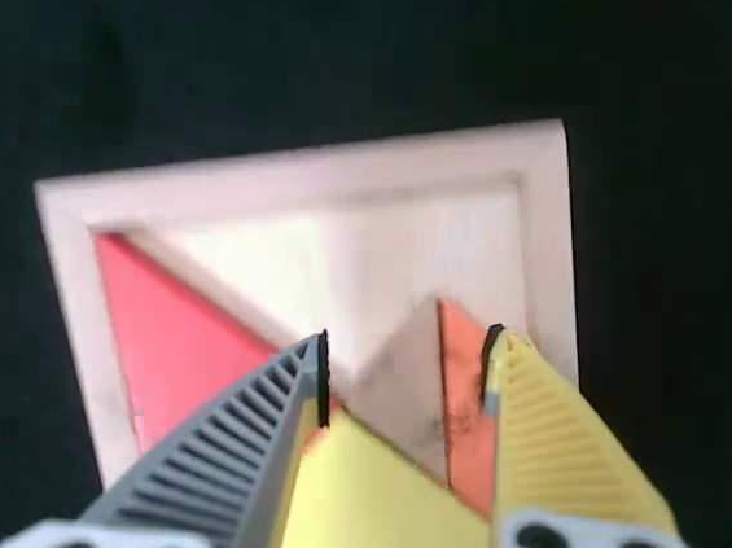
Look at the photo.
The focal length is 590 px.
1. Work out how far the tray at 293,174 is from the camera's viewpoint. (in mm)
133
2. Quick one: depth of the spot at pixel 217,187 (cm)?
13.2
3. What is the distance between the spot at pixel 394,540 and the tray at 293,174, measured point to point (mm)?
97
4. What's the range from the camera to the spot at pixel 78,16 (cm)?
12.4
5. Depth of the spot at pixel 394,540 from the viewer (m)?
0.155
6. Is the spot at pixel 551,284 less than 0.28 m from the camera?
yep
